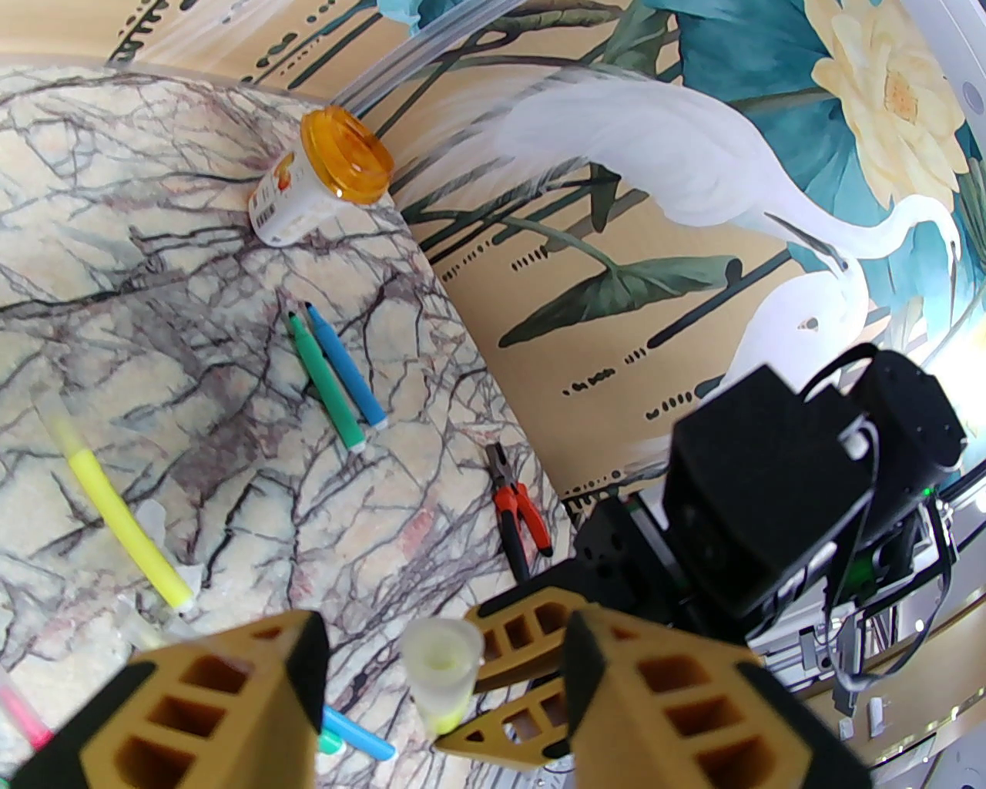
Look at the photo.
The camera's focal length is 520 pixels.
From the camera's view, relative to the yellow pen at (x=52, y=412), the blue pen at (x=340, y=360) is on the right.
Horizontal move in the image needed to bring the green pen at (x=310, y=351) to the yellow pen at (x=52, y=412): left.
the yellow pen at (x=52, y=412) is the destination; in depth from the camera, the blue pen at (x=340, y=360) goes closer
toward the yellow pen at (x=52, y=412), the camera-relative depth direction for the green pen at (x=310, y=351): closer
